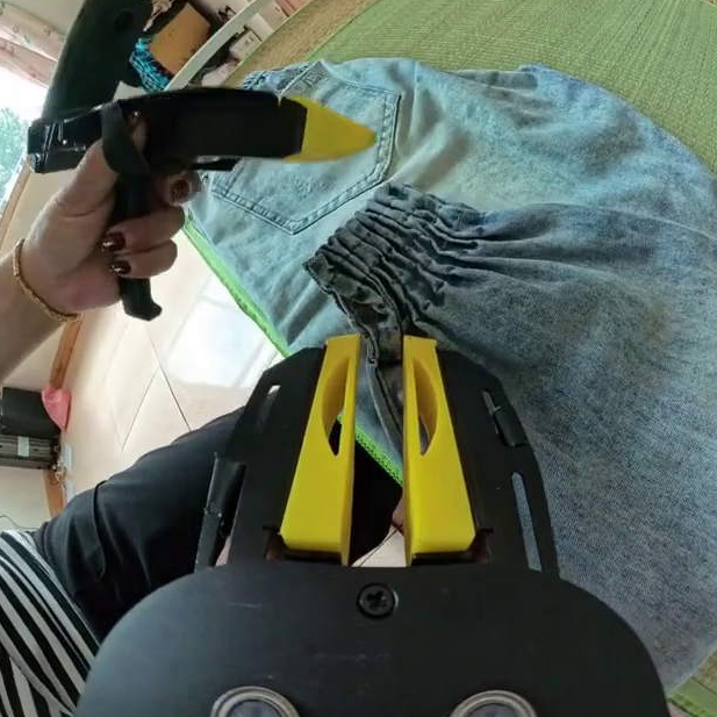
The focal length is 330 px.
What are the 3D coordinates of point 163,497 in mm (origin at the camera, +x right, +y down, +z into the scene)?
(-138, 98, 198)

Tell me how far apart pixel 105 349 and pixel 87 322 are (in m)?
0.58

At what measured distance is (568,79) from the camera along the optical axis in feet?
0.46

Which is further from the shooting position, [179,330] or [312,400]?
[179,330]

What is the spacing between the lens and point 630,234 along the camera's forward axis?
0.12 metres

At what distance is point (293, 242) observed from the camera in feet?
0.74

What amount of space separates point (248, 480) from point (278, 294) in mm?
159

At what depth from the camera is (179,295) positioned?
1.16 m

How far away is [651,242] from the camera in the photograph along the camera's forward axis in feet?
0.38

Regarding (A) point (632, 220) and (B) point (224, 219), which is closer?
(A) point (632, 220)

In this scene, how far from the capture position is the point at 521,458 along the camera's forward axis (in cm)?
7.3

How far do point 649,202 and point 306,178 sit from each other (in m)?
0.23

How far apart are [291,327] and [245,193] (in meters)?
0.15

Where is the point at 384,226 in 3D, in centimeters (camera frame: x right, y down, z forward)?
(1.3, -7.0, 16.4)

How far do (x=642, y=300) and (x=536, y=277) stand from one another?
0.176ft

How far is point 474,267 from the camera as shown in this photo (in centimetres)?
15.2

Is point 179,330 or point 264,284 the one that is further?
point 179,330

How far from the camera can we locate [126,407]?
1246 mm

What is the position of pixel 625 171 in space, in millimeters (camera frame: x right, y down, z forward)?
(152, -107, 129)

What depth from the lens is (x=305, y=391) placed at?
9.3 centimetres

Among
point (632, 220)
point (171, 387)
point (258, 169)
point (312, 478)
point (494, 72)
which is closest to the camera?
point (312, 478)

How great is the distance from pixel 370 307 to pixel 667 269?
0.15 metres

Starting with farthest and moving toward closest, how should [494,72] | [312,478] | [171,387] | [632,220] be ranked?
[171,387] > [494,72] > [632,220] > [312,478]
